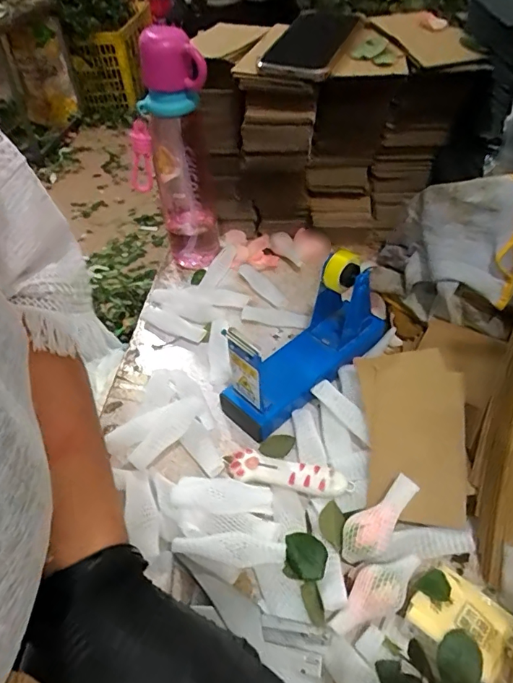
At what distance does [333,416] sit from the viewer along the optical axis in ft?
1.555

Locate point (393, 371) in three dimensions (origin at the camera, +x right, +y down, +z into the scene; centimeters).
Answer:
(13.3, 2.9, 45.8)

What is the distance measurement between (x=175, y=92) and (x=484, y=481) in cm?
49.0

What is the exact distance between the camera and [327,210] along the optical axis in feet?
2.229

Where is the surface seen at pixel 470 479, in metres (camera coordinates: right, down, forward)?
(0.181, 0.116, 0.399)

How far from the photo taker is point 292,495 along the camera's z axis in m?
0.424

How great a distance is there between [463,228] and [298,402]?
25.7cm

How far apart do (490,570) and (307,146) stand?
1.546ft

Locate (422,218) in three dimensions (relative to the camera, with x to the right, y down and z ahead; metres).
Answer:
(0.191, -0.142, 0.544)

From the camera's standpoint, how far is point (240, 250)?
707 millimetres

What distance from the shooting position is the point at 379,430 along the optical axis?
45.2 centimetres

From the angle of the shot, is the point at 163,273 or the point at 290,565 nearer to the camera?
the point at 290,565

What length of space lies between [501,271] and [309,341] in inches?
8.39

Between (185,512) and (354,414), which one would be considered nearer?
(185,512)

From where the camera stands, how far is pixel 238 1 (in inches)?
48.51

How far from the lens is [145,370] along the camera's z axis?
554 mm

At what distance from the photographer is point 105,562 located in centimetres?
23.1

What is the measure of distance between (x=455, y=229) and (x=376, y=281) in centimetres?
12.5

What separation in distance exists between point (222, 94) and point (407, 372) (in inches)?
15.64

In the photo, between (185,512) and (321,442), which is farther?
(321,442)

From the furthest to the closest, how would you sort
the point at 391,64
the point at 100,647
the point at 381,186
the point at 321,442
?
the point at 381,186, the point at 391,64, the point at 321,442, the point at 100,647

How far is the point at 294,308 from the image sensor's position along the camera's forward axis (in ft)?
2.051

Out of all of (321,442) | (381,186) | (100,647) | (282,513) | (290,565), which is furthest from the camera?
(381,186)
